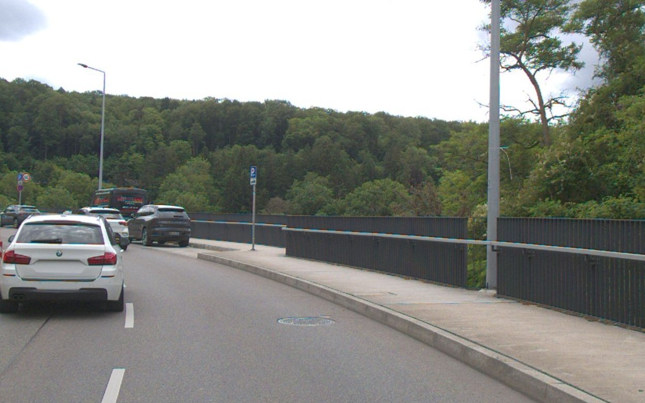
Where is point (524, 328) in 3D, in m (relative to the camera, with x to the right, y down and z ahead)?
(2.44, 1.47, 10.21)

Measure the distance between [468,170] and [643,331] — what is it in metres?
17.3

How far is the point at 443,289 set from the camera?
15457 mm

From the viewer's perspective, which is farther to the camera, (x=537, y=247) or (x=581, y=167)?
(x=581, y=167)

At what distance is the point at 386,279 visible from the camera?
17.6m

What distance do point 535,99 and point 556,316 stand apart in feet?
50.1

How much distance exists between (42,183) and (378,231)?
4372 cm

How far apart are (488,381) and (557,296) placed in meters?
5.15

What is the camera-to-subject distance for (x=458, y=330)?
32.8ft

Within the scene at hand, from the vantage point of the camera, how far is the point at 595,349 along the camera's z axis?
8.77 metres

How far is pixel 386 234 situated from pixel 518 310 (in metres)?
7.93

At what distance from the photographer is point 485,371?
8335 millimetres

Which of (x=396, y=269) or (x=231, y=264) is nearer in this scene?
(x=396, y=269)

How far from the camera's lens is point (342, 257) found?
23398 mm

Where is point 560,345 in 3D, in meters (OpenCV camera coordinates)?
(2.52, 1.45, 8.94)

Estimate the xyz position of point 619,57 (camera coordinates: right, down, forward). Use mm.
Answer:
(8685, -4015, 24882)

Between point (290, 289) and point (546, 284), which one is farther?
point (290, 289)

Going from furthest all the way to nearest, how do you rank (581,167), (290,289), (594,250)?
(581,167)
(290,289)
(594,250)

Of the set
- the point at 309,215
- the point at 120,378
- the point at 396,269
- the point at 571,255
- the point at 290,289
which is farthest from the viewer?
the point at 309,215

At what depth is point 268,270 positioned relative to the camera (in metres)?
20.4

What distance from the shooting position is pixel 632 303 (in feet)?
35.2

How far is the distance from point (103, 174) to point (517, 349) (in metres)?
50.1

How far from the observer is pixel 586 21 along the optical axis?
87.5ft
